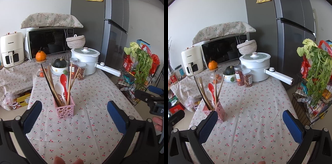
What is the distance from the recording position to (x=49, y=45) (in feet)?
1.91

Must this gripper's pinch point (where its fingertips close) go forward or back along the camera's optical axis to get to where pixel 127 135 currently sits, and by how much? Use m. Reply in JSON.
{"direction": "back", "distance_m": 0.082}

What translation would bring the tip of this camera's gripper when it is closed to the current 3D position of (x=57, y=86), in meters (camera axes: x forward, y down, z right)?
(0.164, -0.012, -0.083)

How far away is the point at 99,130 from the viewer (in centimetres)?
28.6

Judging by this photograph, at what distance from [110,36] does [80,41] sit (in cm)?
32.1

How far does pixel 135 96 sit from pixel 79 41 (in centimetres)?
56.9

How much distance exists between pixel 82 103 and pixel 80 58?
304 millimetres

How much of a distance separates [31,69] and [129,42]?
2946 millimetres

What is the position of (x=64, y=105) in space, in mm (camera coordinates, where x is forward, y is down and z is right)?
(316, 99, -73)

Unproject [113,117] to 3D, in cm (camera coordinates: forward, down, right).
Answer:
(9.2, 4.8, 4.3)

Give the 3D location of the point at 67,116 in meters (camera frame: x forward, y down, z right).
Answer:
(0.318, 0.155, -0.064)

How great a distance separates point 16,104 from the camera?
0.54 m

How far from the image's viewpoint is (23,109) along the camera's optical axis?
579 mm

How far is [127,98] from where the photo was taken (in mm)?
600

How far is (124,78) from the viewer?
618 mm

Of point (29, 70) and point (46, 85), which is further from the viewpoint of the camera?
point (29, 70)

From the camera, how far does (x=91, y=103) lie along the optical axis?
40.9cm

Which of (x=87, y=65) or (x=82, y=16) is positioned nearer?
(x=87, y=65)

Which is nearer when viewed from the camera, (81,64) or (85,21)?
(81,64)

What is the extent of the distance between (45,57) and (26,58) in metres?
0.26

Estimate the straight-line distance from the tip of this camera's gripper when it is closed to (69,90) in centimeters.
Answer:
17.4

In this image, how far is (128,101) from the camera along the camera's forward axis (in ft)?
1.39

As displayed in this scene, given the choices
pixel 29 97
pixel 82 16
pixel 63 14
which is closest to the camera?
pixel 63 14

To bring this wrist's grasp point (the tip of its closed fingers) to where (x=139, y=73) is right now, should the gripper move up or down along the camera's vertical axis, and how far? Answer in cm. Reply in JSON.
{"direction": "up", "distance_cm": 8.2}

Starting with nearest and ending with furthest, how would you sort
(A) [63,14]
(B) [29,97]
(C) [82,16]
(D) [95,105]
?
(D) [95,105] < (A) [63,14] < (B) [29,97] < (C) [82,16]

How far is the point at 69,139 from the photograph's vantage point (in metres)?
0.24

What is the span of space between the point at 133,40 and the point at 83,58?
2651 mm
